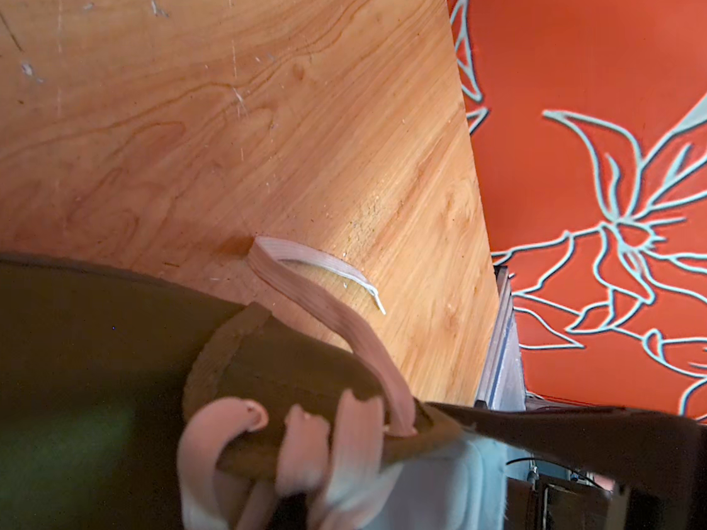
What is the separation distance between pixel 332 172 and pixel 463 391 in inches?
12.00

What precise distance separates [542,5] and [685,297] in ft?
1.269

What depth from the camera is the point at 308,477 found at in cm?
8.2

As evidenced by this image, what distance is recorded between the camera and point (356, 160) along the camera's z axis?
263mm

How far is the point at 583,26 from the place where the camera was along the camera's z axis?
457 mm

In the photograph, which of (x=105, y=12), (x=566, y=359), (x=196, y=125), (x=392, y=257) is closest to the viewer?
(x=105, y=12)

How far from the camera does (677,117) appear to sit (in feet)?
1.539

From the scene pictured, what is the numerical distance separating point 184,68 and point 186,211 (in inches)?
1.94

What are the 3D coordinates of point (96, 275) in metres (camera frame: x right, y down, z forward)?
(-0.078, 0.003, 0.122)

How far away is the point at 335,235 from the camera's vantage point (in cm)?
24.3

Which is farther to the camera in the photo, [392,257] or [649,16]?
[649,16]

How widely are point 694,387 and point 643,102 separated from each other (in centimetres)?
41.3

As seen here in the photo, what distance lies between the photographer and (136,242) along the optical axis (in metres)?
0.136

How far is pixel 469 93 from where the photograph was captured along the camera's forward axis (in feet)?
1.762

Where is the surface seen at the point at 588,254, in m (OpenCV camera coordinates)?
(0.311, -0.013, 0.596)

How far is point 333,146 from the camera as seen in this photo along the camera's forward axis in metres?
0.242

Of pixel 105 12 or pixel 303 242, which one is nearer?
pixel 105 12

